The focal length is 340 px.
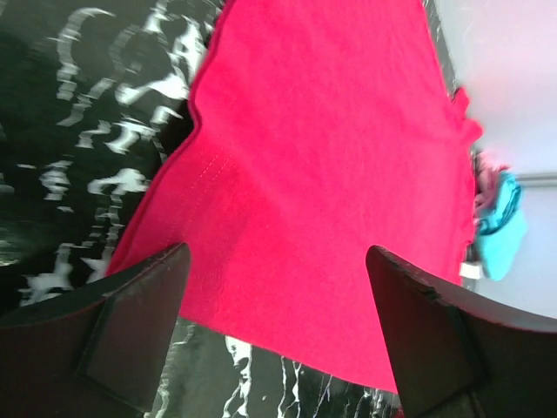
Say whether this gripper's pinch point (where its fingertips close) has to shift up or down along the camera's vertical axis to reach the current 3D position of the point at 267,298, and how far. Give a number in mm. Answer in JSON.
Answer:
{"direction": "down", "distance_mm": 31}

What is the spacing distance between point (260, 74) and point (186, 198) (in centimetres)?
8.9

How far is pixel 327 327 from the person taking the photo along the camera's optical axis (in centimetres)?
25.4

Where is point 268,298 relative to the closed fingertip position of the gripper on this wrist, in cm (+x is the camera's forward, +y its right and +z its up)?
(5.1, -0.5, -3.1)

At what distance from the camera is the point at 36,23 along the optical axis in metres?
0.110

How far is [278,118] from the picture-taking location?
0.680 feet

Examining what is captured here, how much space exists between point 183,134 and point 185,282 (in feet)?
0.219

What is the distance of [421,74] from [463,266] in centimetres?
37.2

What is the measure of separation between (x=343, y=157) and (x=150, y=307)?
0.201m

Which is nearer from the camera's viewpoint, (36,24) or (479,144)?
(36,24)

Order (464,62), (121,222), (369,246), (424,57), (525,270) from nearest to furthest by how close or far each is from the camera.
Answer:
1. (121,222)
2. (369,246)
3. (424,57)
4. (464,62)
5. (525,270)

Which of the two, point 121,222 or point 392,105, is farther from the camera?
point 392,105

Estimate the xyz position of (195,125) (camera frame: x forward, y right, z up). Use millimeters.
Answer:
(159, -40, 40)

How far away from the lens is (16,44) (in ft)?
0.348

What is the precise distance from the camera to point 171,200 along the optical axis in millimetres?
148

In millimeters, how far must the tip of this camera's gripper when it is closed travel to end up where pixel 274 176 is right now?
68

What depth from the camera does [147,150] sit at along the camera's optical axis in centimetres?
14.1

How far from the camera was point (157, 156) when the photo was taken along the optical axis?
0.474 feet

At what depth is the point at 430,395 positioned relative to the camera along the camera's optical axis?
0.287ft

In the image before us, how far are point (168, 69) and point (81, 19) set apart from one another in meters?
0.036

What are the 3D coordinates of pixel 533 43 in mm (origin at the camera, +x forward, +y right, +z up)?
(538, 405, 271)

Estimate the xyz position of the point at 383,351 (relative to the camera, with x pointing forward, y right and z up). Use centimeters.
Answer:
(33.1, 10.2, -13.7)

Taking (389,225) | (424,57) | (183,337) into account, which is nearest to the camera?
(183,337)

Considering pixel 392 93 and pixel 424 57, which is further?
pixel 424 57

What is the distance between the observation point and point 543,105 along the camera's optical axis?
0.651 metres

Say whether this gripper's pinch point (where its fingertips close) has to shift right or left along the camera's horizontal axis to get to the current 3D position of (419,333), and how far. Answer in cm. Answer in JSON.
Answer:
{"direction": "right", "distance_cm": 4.1}

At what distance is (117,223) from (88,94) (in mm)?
48
